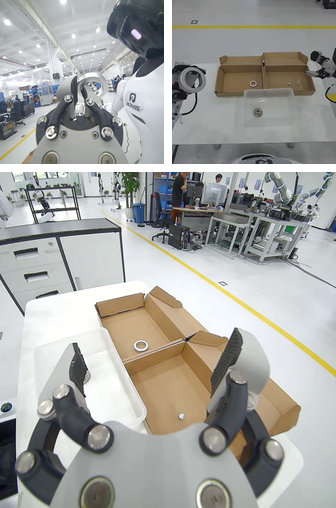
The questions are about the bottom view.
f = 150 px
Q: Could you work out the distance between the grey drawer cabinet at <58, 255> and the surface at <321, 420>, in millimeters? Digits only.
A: 2169
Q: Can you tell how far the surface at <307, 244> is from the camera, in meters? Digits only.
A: 4.634
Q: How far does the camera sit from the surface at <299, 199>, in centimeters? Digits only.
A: 277.9
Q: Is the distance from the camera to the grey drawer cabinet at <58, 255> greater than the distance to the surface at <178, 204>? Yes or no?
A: No
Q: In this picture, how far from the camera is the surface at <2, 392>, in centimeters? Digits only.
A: 101.3
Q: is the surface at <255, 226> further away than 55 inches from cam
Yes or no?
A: Yes
